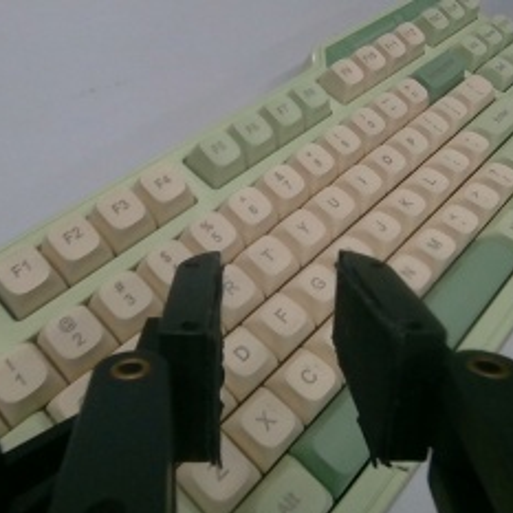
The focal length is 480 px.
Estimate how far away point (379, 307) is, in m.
0.081
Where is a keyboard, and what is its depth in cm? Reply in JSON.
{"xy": [432, 157], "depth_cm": 21.3}
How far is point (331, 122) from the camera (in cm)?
21.7
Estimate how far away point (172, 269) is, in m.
0.156
